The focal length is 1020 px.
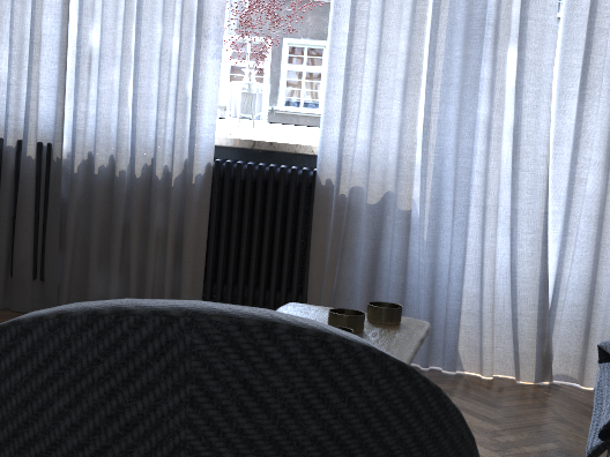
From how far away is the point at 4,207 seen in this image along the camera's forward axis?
442cm

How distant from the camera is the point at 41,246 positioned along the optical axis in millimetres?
4449

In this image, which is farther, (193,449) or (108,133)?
(108,133)

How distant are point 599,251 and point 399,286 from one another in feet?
2.56

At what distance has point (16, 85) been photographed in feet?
14.4

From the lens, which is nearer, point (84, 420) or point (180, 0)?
point (84, 420)

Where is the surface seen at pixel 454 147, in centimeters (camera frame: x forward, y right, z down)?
(402, 58, -32)

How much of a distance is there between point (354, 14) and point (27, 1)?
4.63ft

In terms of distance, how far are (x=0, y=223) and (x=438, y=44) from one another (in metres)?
2.00

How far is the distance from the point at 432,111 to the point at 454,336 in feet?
2.90

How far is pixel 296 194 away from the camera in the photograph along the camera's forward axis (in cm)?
424

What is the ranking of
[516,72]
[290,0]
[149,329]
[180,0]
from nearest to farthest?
[149,329] → [516,72] → [180,0] → [290,0]

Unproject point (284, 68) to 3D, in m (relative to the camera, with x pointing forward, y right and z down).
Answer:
(4.53, -0.09, -0.70)

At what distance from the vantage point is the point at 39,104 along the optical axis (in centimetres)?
439

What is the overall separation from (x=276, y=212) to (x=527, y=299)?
1.07 m

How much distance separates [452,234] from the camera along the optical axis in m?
4.00

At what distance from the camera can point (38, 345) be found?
64 centimetres

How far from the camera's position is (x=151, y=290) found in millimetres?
4289

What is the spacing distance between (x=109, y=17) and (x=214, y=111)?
570 millimetres

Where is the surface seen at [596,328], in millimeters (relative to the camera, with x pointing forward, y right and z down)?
(3932, 1128, 387)

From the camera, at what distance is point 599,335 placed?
3.93m

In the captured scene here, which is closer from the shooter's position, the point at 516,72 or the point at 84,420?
the point at 84,420

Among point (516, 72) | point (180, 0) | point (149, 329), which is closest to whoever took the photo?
point (149, 329)
